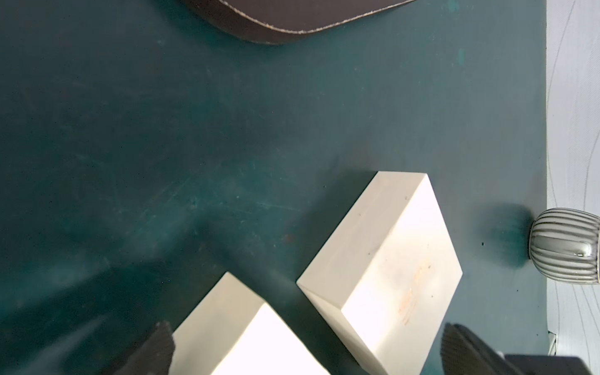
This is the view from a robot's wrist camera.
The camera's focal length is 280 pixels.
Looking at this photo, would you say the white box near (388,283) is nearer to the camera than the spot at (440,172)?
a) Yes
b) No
a) Yes

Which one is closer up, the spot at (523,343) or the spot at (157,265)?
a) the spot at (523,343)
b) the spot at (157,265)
b) the spot at (157,265)

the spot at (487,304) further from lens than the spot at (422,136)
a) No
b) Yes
b) Yes

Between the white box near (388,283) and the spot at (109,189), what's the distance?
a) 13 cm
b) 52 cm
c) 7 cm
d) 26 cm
a) 13 cm

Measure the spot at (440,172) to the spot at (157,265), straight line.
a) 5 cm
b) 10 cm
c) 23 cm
c) 23 cm

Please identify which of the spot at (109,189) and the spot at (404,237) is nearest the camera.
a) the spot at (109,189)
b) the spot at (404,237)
a) the spot at (109,189)

